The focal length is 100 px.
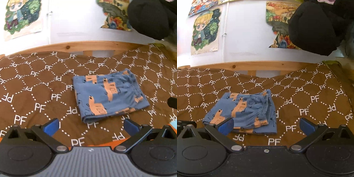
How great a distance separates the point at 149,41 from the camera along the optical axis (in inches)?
26.29

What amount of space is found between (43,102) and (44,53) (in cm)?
29.8

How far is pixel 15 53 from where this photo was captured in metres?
0.434

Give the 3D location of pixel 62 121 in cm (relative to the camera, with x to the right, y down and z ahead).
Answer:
(-7.3, 8.9, 26.1)

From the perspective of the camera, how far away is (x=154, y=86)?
1.147ft

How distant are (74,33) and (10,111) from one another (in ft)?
1.706

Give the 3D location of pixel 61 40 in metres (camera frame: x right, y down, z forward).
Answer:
(-0.160, -0.283, 0.532)

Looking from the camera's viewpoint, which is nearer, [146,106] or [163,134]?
[163,134]

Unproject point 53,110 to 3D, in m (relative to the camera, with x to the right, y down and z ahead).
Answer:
(-0.104, 0.065, 0.284)

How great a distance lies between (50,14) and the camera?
1.439 ft

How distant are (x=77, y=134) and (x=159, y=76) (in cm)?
41.7

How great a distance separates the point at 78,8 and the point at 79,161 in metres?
0.677

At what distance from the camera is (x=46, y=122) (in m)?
0.246

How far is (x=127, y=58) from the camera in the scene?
517 mm

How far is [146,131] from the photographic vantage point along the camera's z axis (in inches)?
2.97

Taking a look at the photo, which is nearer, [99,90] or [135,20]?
[99,90]

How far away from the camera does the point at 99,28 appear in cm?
55.6

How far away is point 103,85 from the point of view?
345 mm

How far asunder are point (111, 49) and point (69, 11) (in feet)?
1.159

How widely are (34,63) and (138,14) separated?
0.538 meters

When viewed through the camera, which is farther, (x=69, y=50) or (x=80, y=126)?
(x=69, y=50)

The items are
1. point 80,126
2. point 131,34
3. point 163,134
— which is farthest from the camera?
point 131,34

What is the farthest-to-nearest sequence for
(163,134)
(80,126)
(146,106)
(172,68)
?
(172,68) > (146,106) > (80,126) > (163,134)
